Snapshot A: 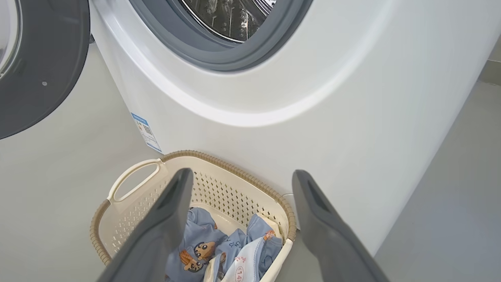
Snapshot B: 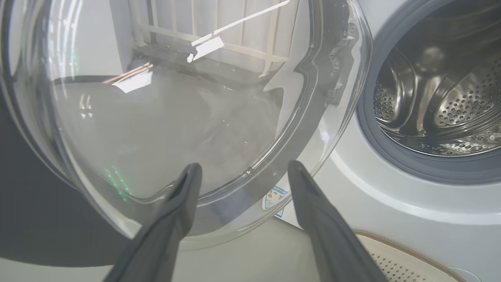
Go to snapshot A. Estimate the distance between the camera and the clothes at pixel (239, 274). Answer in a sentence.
Looking through the camera, the clothes at pixel (239, 274) are about 321mm away.
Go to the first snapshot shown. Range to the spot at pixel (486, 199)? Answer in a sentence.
Judging by eye, the spot at pixel (486, 199) is 495mm from the camera.
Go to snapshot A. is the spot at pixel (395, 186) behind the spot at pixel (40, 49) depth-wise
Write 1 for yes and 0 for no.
0
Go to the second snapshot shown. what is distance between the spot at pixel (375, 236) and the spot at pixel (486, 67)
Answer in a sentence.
A straight line from the spot at pixel (375, 236) to the spot at pixel (486, 67) would be 374mm long.
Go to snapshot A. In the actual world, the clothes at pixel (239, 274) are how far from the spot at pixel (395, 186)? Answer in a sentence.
From the clothes at pixel (239, 274) to the spot at pixel (395, 186) it is 210mm.
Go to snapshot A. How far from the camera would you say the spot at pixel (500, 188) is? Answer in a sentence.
The spot at pixel (500, 188) lies at roughly 511mm from the camera.
